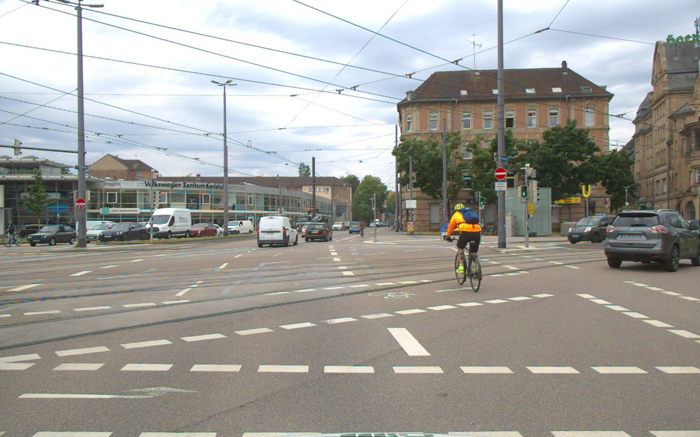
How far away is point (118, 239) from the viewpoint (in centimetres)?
3992

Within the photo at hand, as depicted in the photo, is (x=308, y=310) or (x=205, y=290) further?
(x=205, y=290)

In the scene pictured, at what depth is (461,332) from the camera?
7.71 metres

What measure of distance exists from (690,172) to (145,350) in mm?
80443

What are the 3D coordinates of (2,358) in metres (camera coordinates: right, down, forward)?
(-3.67, 1.42, 6.11)

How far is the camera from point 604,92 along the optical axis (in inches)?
2766

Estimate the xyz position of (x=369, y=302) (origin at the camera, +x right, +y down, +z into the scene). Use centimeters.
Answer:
(24, 143, 1012)

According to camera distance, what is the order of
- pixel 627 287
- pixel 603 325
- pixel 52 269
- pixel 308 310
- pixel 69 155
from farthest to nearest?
pixel 69 155 → pixel 52 269 → pixel 627 287 → pixel 308 310 → pixel 603 325

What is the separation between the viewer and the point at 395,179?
73.9 metres

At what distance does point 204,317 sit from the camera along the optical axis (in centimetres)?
864

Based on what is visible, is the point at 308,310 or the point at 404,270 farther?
the point at 404,270

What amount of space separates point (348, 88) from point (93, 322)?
41.3 ft

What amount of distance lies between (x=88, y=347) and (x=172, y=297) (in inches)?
169

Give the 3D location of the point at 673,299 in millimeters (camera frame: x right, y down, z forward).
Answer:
(5918, 1505, 10967)

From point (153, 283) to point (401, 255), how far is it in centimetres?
1205

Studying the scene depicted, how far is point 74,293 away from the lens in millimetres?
11646

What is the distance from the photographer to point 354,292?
37.5ft

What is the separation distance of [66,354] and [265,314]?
10.1 ft

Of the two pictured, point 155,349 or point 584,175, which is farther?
point 584,175

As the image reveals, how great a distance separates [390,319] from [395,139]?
66.6m

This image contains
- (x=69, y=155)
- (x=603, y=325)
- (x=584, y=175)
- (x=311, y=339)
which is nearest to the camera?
(x=311, y=339)

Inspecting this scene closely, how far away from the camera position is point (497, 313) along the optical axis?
30.8 ft

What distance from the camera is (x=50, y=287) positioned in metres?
12.9
